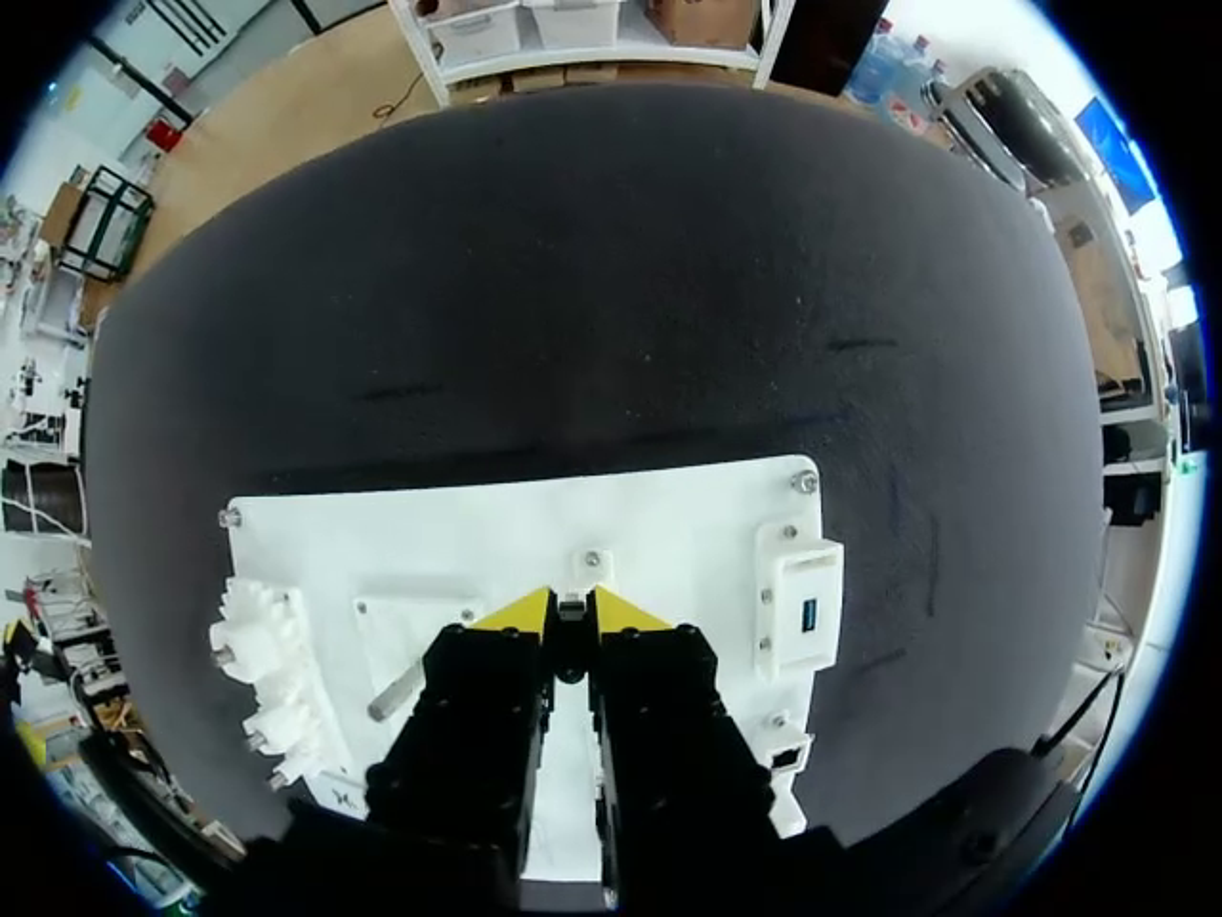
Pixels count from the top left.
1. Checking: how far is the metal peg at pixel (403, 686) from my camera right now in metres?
It's 0.118 meters away.
